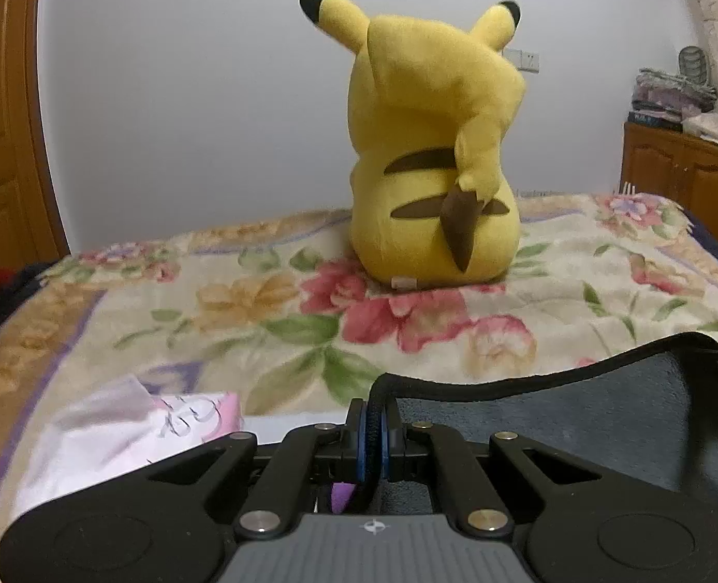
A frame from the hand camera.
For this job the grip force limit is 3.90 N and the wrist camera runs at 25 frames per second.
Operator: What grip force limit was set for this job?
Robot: The grip force limit is 3.90 N.
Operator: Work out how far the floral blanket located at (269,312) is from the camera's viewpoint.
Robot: about 47.1cm
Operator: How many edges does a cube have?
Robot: Twelve edges
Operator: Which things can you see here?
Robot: I can see a plush toy, a floral bed cover, a white and pink pack, a dark grey item with black edging, wooden furniture and a black gripper.
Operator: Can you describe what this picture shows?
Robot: A robot gripper is in front of a bed with a floral cover, where a yellow plush toy sits with its back to the camera near a white and pink pack and a dark grey item with black edging.
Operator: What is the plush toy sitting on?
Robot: The plush toy is sitting on the floral cover of the bed.
